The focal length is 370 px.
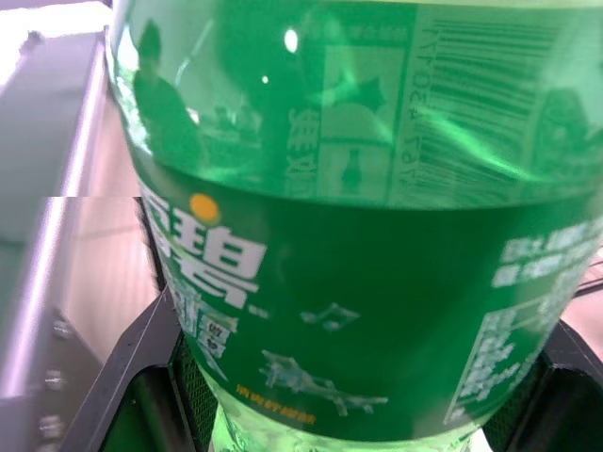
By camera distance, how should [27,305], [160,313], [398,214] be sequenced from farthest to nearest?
[27,305] → [160,313] → [398,214]

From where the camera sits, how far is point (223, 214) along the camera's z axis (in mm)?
49

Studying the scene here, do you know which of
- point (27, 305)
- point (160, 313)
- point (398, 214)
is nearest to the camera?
point (398, 214)

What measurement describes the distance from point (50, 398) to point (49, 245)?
3.97 inches

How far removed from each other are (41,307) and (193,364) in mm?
161

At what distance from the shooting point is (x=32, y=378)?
0.508 feet

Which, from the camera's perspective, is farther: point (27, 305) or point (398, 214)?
point (27, 305)

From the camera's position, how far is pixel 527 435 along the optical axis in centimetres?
6.7

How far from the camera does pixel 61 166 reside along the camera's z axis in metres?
0.287

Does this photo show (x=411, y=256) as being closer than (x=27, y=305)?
Yes

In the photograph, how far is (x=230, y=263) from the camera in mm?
52

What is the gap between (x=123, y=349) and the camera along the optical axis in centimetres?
7.2

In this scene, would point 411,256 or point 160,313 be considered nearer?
point 411,256

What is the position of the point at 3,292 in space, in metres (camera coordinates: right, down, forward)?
(-0.157, 0.034, 0.193)

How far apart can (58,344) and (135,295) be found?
79 mm

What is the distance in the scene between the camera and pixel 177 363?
6.4cm

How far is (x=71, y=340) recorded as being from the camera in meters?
0.179

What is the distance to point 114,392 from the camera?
6.2 cm

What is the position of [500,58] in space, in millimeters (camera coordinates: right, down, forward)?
(24, -21, 44)

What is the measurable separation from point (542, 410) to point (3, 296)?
9.26 inches

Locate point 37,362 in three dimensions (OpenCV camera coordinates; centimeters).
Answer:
(-11.6, 5.9, 16.1)

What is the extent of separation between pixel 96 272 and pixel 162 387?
0.759 ft
